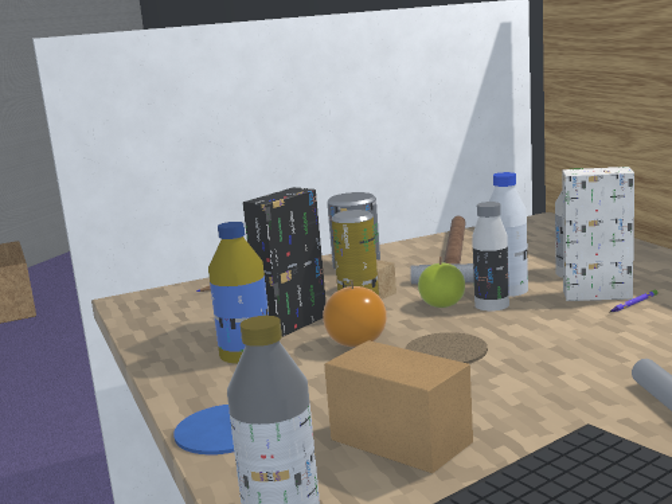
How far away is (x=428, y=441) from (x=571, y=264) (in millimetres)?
459

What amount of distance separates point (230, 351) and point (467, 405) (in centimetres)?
34.2

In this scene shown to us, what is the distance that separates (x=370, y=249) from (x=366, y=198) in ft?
0.701

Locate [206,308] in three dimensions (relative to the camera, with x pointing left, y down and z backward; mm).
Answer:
(179, 78, -1230)

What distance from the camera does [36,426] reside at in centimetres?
261.4

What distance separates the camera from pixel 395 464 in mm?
776

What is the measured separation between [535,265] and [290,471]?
2.375 feet

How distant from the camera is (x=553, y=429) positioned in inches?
31.93

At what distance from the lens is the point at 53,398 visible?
280.0 centimetres

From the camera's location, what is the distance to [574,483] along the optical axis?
0.689 meters

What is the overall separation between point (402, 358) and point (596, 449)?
18.6cm

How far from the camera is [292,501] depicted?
0.671 m

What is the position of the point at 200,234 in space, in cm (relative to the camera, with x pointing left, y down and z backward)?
(21.8, -2.8, -144.0)

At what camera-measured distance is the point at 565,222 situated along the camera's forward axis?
1.115m

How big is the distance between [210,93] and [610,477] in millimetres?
921

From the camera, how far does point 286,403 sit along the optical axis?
65.1 cm

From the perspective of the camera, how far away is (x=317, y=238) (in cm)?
112.5

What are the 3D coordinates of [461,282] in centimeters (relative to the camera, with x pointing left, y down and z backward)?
(-16.2, 4.0, -113.3)
